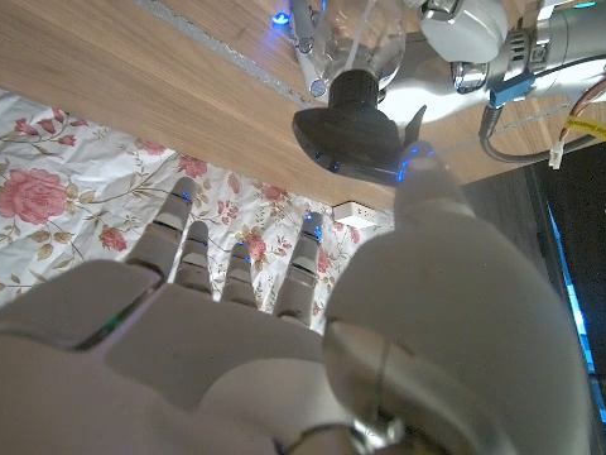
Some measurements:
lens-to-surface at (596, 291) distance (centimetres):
148
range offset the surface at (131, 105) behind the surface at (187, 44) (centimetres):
9
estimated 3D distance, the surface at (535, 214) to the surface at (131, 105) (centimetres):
201
